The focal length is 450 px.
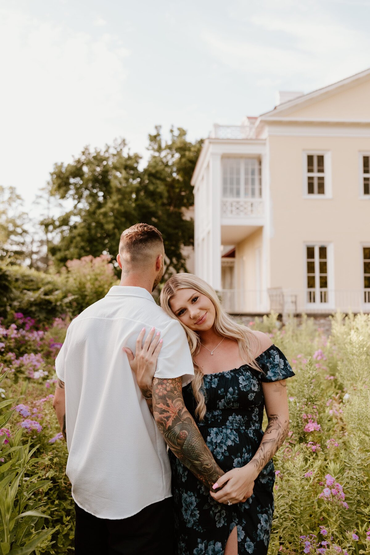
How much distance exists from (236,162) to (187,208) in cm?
1246

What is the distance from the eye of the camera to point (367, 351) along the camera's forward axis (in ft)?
15.9

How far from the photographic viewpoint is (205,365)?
2.30 metres

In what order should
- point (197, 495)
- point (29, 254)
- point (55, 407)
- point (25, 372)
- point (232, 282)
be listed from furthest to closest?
point (29, 254) > point (232, 282) > point (25, 372) > point (55, 407) > point (197, 495)

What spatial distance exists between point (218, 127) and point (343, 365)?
49.2 ft

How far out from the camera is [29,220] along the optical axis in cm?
4403

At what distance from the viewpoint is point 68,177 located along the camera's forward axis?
2700 cm

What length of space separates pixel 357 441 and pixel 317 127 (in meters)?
16.8

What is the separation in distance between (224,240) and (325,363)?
617 inches

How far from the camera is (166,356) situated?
6.23 ft

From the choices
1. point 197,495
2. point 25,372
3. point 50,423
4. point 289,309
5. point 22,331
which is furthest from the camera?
point 289,309

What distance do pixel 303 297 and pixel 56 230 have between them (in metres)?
16.2

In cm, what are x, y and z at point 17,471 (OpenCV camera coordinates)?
(-71, 83, 191)

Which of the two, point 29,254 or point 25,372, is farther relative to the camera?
point 29,254

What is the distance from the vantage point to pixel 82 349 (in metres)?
2.01

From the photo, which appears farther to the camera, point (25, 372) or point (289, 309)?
point (289, 309)

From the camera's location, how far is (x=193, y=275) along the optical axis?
2.36m

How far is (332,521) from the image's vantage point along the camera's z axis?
93.0 inches

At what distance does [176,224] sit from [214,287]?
41.9 ft

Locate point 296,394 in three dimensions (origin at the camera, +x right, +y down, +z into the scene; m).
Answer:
(0.96, 1.01, 3.86)

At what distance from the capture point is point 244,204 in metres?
17.8

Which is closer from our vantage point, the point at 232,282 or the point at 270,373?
the point at 270,373

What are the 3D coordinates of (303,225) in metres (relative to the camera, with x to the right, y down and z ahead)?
(4.57, -1.99, 17.19)
